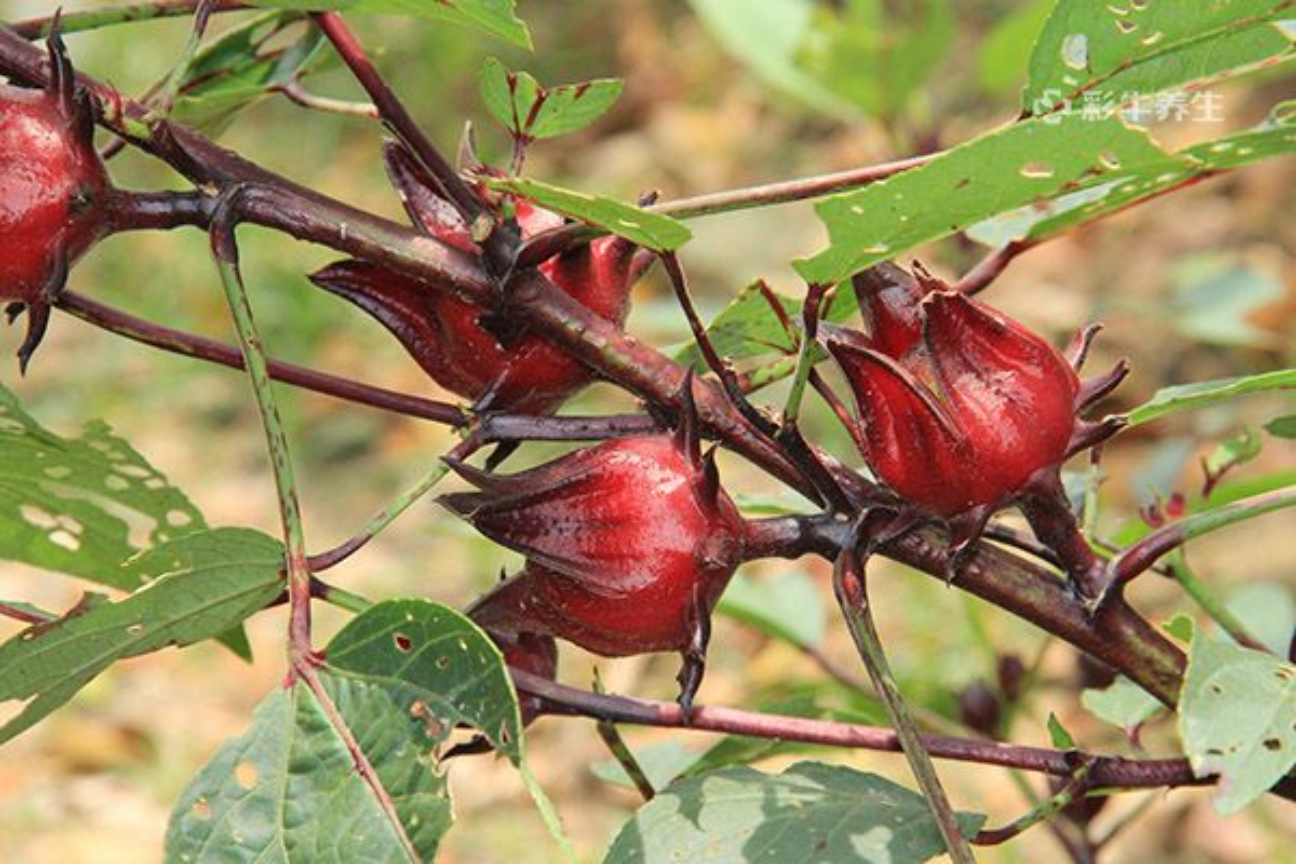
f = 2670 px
> whats closer to the camera point (1037, 392) or point (42, 525)
point (1037, 392)
> I'd like to know the distance between the red roselle fruit near (471, 327) and point (1253, 670). (Unit: millimeters) Digits only.
125
> How far is the red roselle fruit near (471, 327) from where the picture was taken? (Unit: millimeters) Digits only.
400
> So how far away from us is point (1253, 670) in this picture? (Unit: millimeters) Digits only.
382
